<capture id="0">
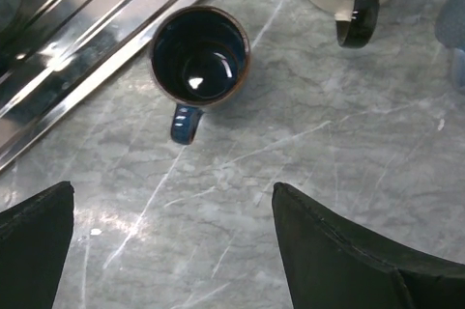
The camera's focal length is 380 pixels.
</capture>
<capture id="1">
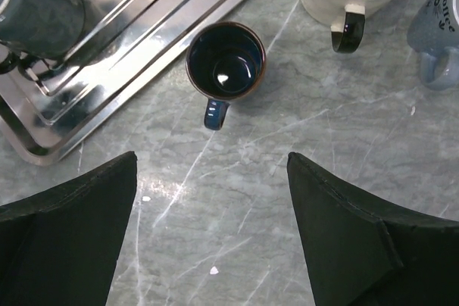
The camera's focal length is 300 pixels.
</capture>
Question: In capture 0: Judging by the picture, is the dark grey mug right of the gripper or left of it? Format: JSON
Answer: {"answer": "right"}

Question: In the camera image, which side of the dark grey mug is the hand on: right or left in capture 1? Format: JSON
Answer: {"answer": "right"}

